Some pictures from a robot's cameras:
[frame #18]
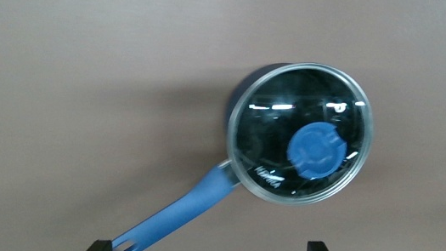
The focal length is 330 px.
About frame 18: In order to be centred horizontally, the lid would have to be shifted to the left.
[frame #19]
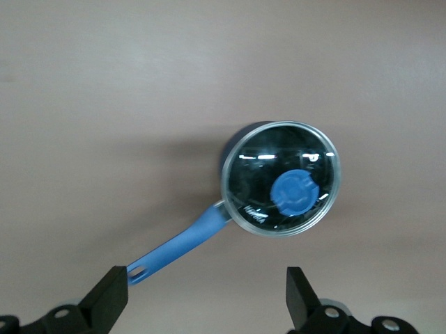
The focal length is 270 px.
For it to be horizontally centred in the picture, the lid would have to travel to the left.
